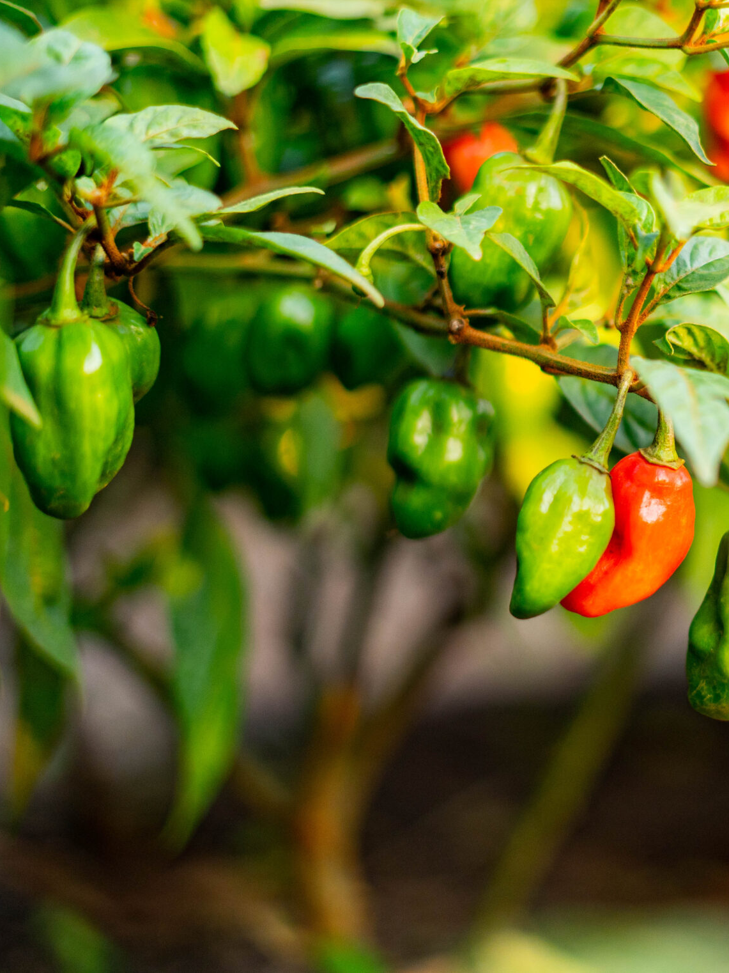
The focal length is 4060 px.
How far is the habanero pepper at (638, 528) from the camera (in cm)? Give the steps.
Endpoints: (663, 414), (587, 617)
Real span ≈ 4.6 cm
Span in pixels = √((663 − 587)² + (617 − 414)²) = 217 px
Depth = focal length × real span ÷ span in pixels = 4060 × 4.6 ÷ 217 = 86.1 cm
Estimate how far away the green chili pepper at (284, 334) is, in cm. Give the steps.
Endpoints: (289, 286), (289, 394)
Real span ≈ 2.4 cm
Span in pixels = 394 − 286 = 108 px
Depth = focal length × real span ÷ span in pixels = 4060 × 2.4 ÷ 108 = 90.2 cm
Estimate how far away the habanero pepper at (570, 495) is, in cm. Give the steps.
Endpoints: (631, 373), (515, 616)
Real span ≈ 5.6 cm
Span in pixels = √((631 − 515)² + (616 − 373)²) = 269 px
Depth = focal length × real span ÷ span in pixels = 4060 × 5.6 ÷ 269 = 84.5 cm
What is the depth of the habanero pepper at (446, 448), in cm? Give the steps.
Endpoints: (436, 378), (431, 535)
Real span ≈ 3.4 cm
Span in pixels = √((436 − 431)² + (535 − 378)²) = 157 px
Depth = focal length × real span ÷ span in pixels = 4060 × 3.4 ÷ 157 = 87.9 cm
